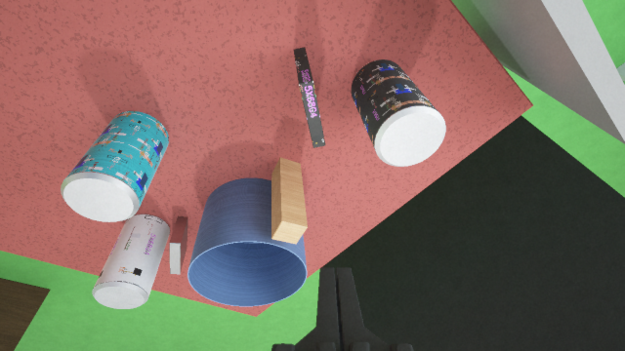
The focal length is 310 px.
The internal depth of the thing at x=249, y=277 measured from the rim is 113mm.
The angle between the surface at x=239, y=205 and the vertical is 1 degree.
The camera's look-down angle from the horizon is 50 degrees.
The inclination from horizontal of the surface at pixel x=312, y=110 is 0 degrees.
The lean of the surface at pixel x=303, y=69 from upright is 0 degrees.
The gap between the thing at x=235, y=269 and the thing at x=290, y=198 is 11mm.
